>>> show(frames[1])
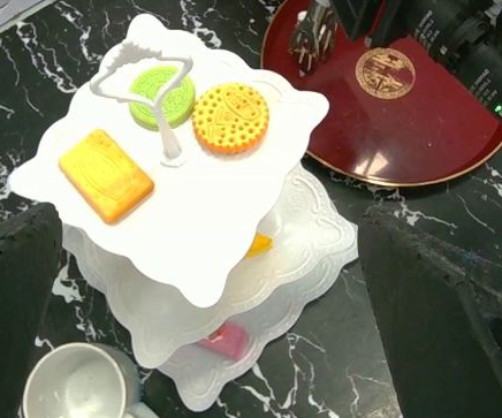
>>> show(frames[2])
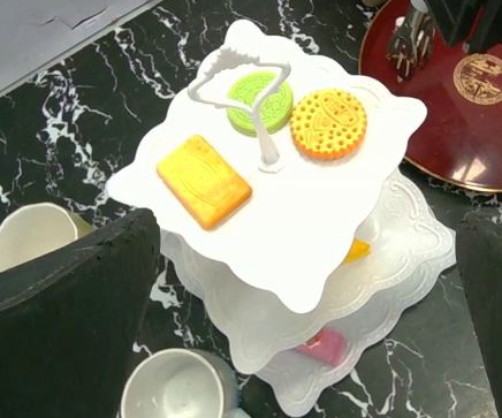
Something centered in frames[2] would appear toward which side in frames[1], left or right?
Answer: left
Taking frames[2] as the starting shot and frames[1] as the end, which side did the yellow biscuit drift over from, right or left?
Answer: right
